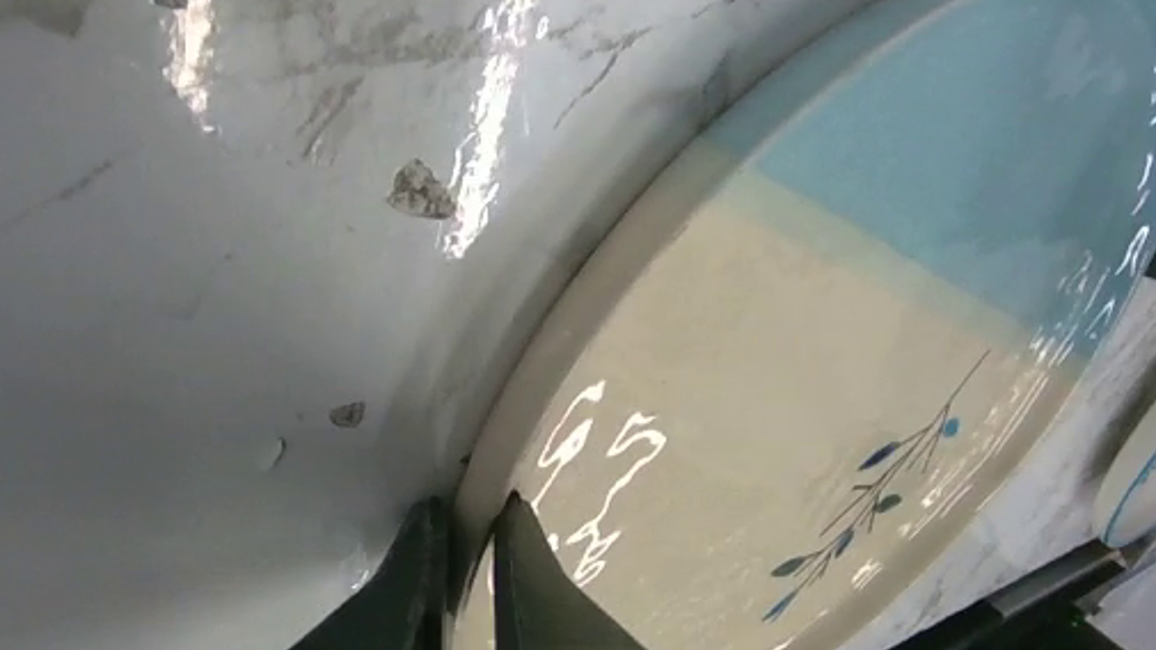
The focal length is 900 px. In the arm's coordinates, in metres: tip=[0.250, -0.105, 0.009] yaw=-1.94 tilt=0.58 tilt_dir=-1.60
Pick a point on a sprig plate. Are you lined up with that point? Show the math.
Sprig plate: at (813, 314)
Spot straight below the gripper: (456, 501)
Offset right in the image ≈ 0.074 m
Offset up in the image ≈ 0.016 m
Image right, in the arm's axes = (cos(yaw), sin(yaw)) = (cos(-1.94), sin(-1.94)) = (-0.361, -0.933)
Image up, in the arm's axes = (-sin(yaw), cos(yaw)) = (0.933, -0.361)
Move = offset right * image right + offset up * image up = 0.074 * (-0.361, -0.933) + 0.016 * (0.933, -0.361) = (-0.012, -0.075) m
Target = tip + move = (0.250, -0.105) + (-0.012, -0.075) = (0.238, -0.180) m
Distance to move = sqrt((-0.012)^2 + (-0.075)^2) = 0.076 m
Lined up (within 0.02 m)? 0.076 >= 0.02, so no
